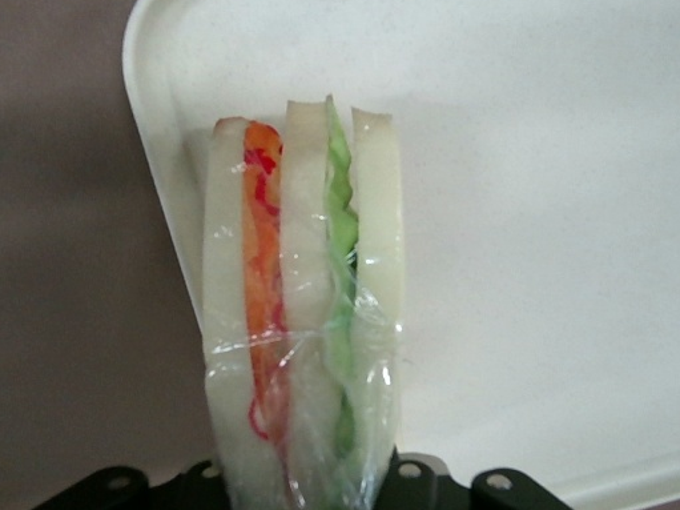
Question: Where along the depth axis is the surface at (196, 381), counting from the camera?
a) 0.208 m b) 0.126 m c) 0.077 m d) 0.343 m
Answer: a)

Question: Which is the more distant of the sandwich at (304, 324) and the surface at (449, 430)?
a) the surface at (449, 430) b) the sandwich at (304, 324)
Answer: a)

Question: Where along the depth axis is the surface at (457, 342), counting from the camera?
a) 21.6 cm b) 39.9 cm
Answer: a)

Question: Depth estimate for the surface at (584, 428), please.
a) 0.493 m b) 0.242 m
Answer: b)

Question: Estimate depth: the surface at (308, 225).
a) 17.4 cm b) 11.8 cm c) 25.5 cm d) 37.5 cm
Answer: b)

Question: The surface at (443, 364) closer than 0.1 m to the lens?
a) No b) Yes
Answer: a)

